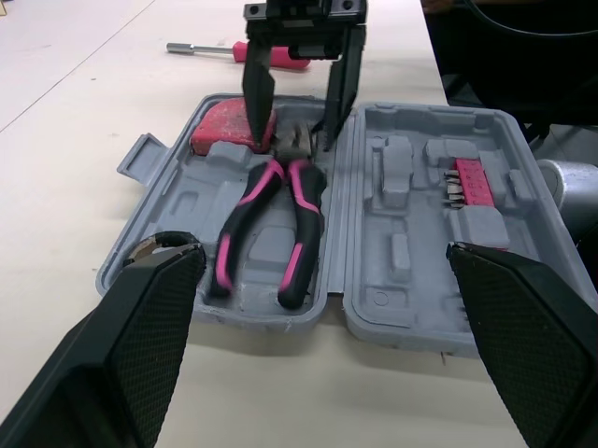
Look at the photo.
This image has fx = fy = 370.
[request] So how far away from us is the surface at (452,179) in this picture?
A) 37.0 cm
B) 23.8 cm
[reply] B
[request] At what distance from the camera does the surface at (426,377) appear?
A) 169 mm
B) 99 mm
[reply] A
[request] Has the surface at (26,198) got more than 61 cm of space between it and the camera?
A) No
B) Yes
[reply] A
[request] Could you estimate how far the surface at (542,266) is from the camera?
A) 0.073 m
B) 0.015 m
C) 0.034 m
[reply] A
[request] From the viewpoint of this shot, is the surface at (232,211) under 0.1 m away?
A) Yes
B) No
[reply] B
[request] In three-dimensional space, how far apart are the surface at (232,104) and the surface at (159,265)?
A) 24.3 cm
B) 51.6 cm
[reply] A
